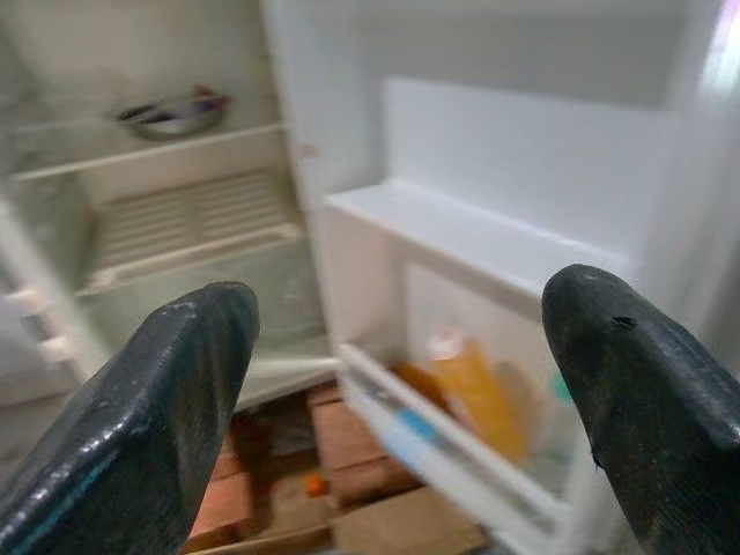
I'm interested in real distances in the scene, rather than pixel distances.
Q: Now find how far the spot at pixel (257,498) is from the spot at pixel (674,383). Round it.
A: About 93 centimeters.
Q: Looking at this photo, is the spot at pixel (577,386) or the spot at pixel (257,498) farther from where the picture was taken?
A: The spot at pixel (257,498).
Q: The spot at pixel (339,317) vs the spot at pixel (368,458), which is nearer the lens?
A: The spot at pixel (339,317).
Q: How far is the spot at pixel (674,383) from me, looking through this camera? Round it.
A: About 6 centimeters.
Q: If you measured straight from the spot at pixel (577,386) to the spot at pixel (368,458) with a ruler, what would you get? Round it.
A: About 76 centimeters.
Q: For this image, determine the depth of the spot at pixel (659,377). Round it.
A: About 6 centimeters.
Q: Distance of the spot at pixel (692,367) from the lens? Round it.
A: About 6 centimeters.
